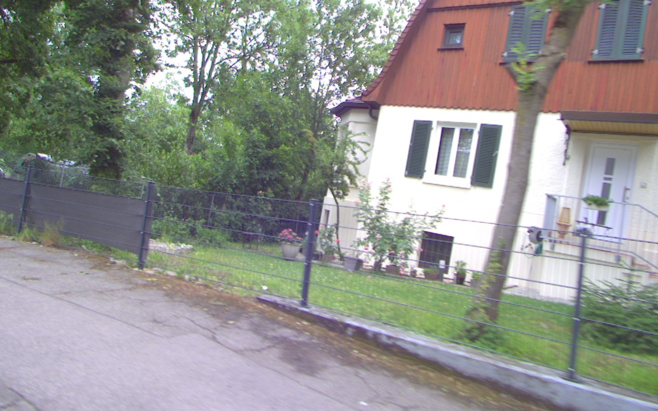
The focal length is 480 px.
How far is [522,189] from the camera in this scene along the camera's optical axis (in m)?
4.46

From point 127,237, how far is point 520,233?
489cm

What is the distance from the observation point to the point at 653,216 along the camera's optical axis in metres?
9.96

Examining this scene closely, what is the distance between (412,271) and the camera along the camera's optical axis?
11964mm

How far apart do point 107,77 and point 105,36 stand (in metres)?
0.67

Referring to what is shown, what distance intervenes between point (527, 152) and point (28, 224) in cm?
691

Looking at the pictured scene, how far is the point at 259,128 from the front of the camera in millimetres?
16163

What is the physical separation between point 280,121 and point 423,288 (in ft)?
35.4

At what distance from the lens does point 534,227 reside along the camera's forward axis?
10.5 metres

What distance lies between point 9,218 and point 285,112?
10568 millimetres

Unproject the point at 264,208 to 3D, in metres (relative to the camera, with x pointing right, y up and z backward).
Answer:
(-2.22, -0.09, -16.30)

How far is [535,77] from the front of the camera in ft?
13.9

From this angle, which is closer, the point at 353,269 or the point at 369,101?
the point at 353,269

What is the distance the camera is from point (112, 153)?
8085mm

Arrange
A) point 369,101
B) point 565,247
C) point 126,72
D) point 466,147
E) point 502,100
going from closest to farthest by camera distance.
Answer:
point 126,72, point 565,247, point 502,100, point 466,147, point 369,101

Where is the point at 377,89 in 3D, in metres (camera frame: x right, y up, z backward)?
(1.30, 3.06, -13.08)

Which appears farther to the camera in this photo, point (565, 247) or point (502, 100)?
point (502, 100)

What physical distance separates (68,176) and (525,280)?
1189 cm

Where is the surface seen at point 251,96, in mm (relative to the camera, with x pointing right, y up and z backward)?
(-2720, 3685, -16575)

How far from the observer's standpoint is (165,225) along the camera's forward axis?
12.6 metres

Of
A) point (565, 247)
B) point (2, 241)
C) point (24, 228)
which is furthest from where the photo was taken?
point (565, 247)

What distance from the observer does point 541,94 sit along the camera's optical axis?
436 centimetres

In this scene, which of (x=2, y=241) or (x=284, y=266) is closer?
(x=2, y=241)
